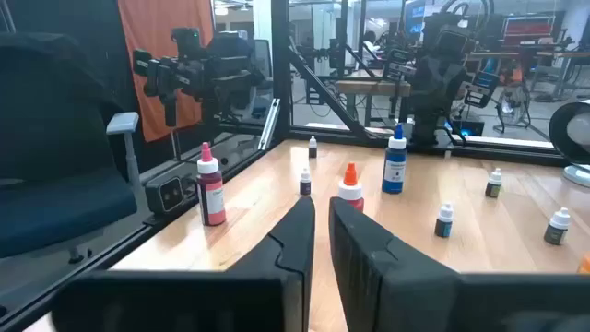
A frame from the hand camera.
1. Relative to my gripper, is the white cap @ <560, 220> on the left or the right?
Right.
2. From the fingertips, how far forward (along the gripper axis) is the white cap @ <560, 220> in millimetres?
About 227 mm.
3. What's the spacing between the jaw tips and the orange-capped bottle @ <348, 185> in millimetres?
About 223 mm.
4. Quick one: lateral offset from the jaws to the blue bottle @ <394, 167> in millimetres?
154 mm to the right.
